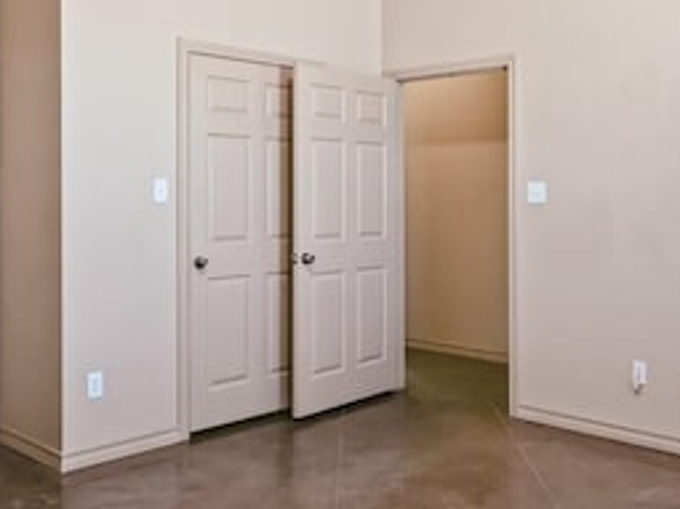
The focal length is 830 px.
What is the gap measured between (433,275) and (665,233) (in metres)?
2.82

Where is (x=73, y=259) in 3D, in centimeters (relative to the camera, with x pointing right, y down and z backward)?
(-123, 1, -407)

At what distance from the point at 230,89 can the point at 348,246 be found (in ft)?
3.88

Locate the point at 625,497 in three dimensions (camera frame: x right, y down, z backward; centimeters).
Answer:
(121, 101, -355)

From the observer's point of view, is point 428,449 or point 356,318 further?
point 356,318

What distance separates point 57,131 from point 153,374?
1.30 meters

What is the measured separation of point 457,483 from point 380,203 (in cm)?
201

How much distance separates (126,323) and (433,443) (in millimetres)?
1653

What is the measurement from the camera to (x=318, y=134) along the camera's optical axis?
16.0 ft

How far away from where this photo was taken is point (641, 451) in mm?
4137

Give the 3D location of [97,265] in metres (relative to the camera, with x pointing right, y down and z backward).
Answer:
(-1.14, 0.03, -4.15)

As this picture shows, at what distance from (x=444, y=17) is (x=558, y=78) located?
93 centimetres

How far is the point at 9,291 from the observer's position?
4.45 m

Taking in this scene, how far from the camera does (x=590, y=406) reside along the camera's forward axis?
4418 mm

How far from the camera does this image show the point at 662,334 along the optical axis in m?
4.08

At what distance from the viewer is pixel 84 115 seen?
405 cm

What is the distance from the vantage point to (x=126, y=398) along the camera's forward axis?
4311 mm

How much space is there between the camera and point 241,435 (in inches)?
183

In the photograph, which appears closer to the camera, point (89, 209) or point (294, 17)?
point (89, 209)

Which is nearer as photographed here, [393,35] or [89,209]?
[89,209]

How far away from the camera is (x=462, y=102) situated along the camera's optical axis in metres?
6.38
